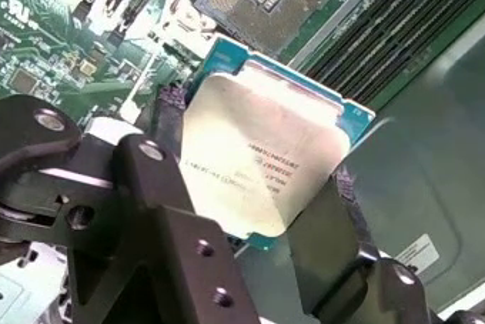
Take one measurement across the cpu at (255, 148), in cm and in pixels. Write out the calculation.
Actual span ≈ 4.2 cm
Edges: (185, 111), (323, 184)
Apparent span = √((323 − 185)² + (184 − 111)²) = 156 px
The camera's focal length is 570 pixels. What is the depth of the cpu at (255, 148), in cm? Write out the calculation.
Distance = focal length × actual span / apparent span = 570 × 4.2 / 156 = 15.3 cm
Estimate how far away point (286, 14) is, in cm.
28.0
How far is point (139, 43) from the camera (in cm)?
29.4
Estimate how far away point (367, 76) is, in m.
0.297
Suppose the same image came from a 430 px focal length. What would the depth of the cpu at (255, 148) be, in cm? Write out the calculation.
Distance = focal length × actual span / apparent span = 430 × 4.2 / 156 = 11.6 cm
